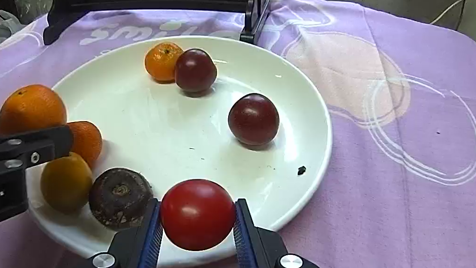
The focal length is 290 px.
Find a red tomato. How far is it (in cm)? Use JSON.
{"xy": [197, 213], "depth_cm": 10.5}
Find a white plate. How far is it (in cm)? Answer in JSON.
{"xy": [169, 135], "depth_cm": 24.4}
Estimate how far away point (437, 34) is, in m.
0.329
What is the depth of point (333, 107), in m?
0.251
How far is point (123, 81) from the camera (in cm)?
30.0
